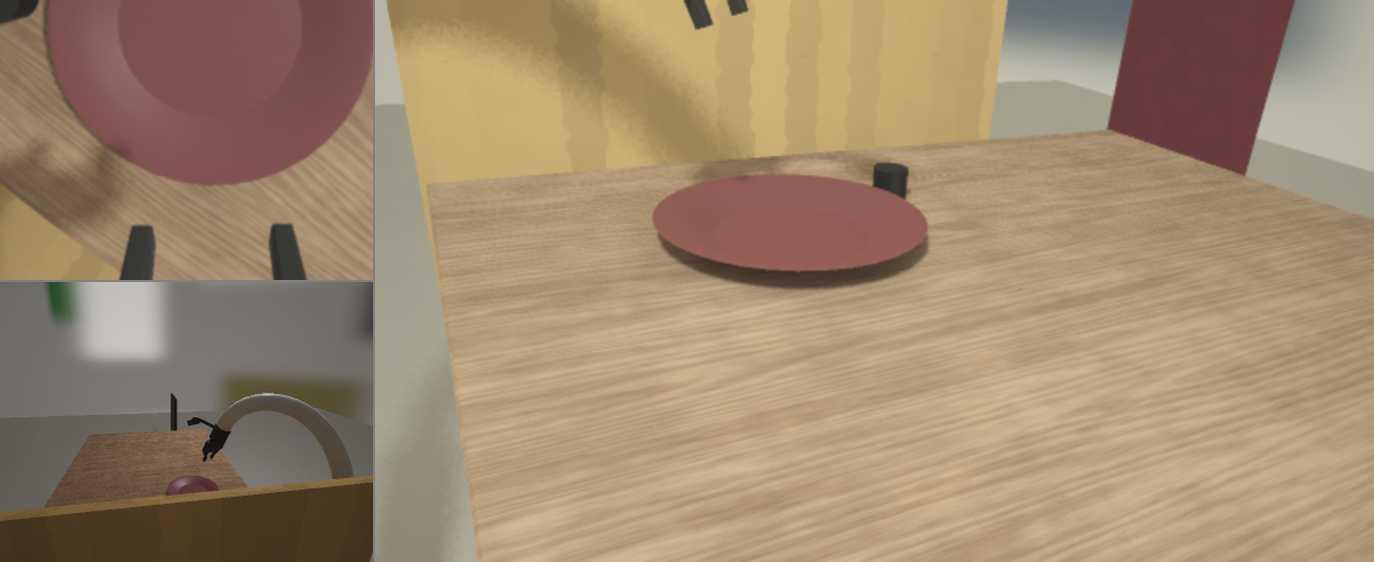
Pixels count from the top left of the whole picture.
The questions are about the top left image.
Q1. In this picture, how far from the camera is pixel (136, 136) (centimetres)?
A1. about 31.3 centimetres

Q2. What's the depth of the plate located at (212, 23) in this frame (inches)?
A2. about 11.1 inches

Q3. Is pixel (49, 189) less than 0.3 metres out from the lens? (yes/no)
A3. no

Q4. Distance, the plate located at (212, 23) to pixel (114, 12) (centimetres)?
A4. about 7.0 centimetres

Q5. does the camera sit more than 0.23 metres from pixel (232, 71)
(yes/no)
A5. yes

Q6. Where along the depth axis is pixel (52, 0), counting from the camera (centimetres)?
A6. about 27.9 centimetres

